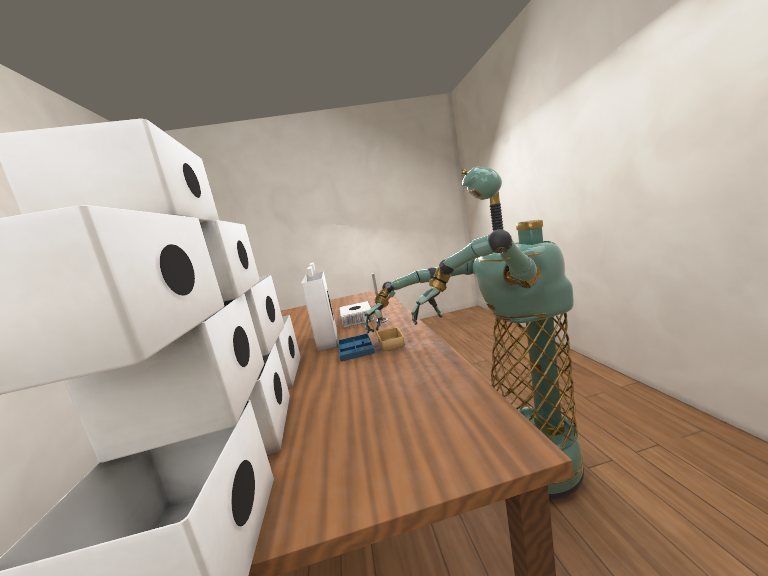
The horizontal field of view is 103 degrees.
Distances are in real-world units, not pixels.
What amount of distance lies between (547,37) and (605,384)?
2.36 m

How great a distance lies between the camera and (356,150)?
3518mm

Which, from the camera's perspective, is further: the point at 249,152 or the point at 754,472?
the point at 249,152

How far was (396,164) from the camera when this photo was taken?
3.62 metres

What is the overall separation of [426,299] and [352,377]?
401 millimetres

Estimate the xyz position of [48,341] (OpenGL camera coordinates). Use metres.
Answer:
(-0.384, -0.061, -0.353)

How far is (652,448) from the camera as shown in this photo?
1.48 m

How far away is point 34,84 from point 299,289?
2492 mm

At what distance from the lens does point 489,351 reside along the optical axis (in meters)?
2.76

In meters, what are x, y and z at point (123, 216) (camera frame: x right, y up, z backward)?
(-0.335, 0.092, -0.396)

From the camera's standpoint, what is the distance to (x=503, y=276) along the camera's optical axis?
1165 millimetres

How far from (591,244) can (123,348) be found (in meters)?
2.49

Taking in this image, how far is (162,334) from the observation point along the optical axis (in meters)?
0.42

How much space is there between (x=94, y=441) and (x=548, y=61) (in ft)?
9.66

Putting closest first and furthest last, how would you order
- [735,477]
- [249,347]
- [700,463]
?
[249,347], [735,477], [700,463]

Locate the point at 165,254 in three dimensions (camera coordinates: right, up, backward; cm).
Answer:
(-33.3, 5.1, -47.0)

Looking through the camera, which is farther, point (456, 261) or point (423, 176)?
point (423, 176)

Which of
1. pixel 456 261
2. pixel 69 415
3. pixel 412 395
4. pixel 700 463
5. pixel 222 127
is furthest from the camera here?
pixel 222 127

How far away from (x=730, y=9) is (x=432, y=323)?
3059 millimetres

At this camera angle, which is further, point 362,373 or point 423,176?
point 423,176

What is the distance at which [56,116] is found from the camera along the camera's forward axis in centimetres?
216.3

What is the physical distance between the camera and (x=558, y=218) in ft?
7.75

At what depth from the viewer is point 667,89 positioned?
148.9 centimetres
